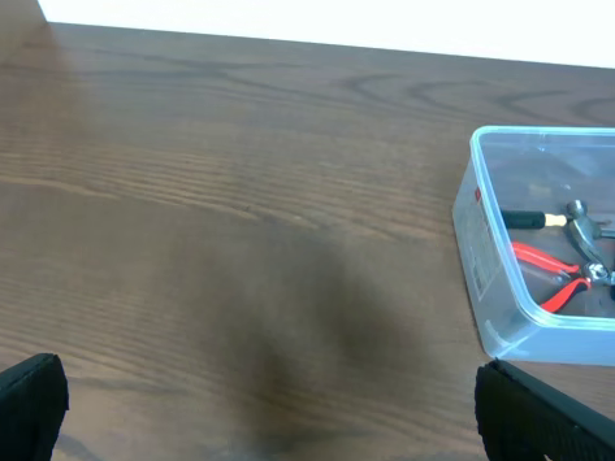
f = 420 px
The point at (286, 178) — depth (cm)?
approx. 46.7 cm
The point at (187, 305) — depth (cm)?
approx. 36.9 cm
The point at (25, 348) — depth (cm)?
approx. 33.8 cm
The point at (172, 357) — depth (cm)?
approx. 34.0 cm
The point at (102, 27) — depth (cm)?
approx. 65.9 cm
